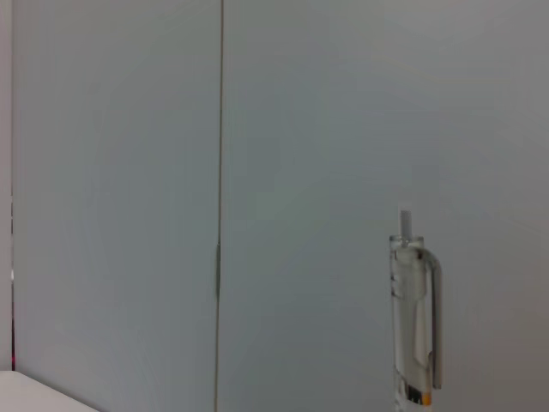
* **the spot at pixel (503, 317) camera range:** 0.32 m
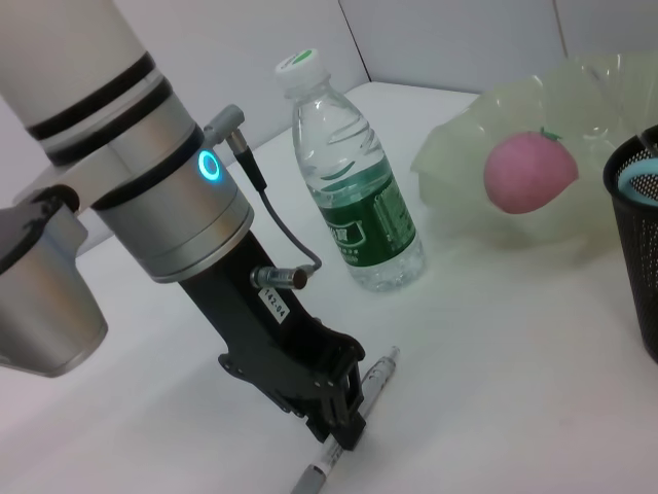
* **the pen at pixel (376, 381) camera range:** 0.39 m
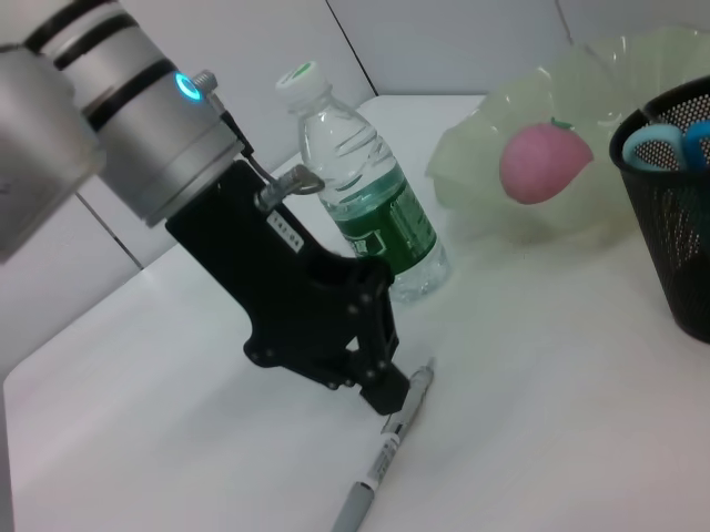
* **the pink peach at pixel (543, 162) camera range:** 0.46 m
